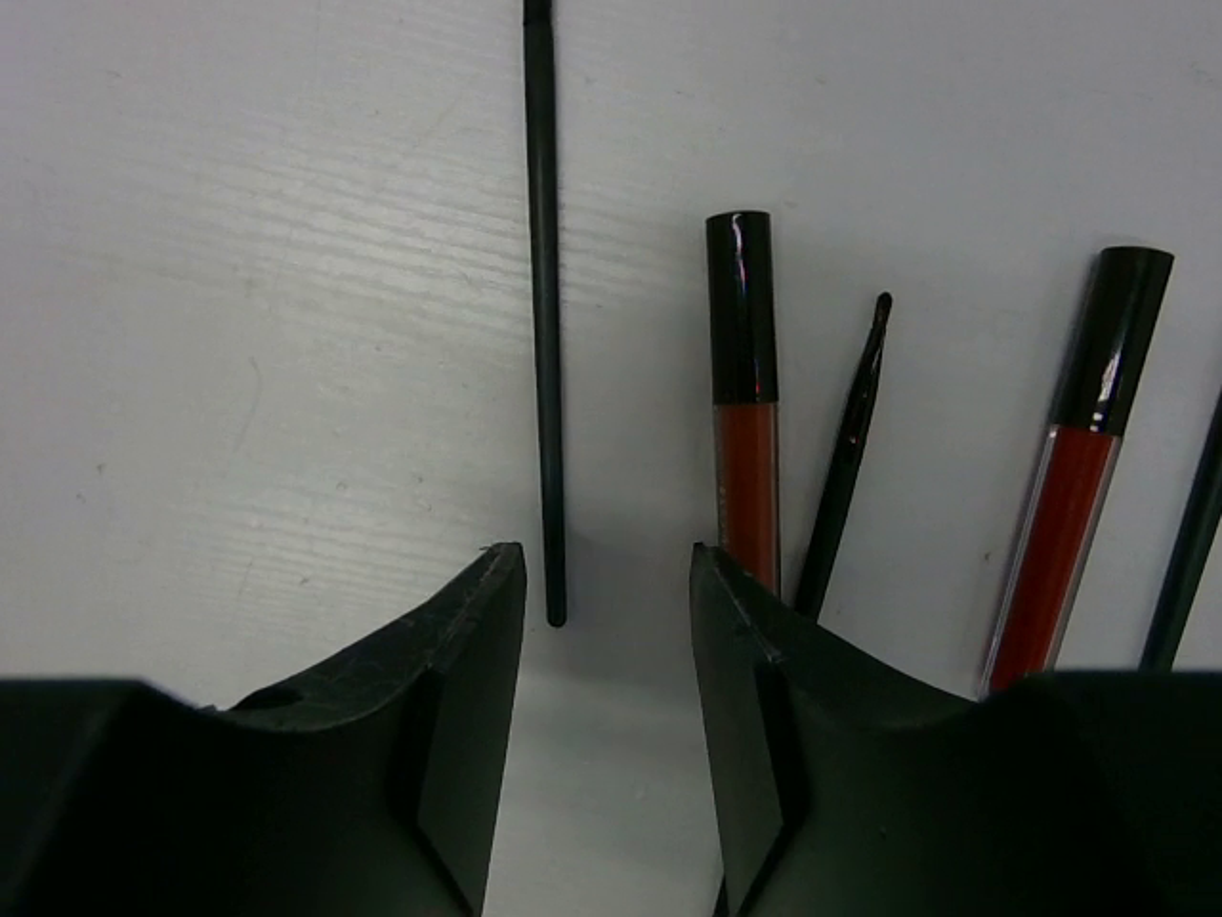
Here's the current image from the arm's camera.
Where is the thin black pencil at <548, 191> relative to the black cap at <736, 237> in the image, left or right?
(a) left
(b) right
(a) left
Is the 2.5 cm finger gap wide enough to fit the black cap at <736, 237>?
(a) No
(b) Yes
(b) Yes
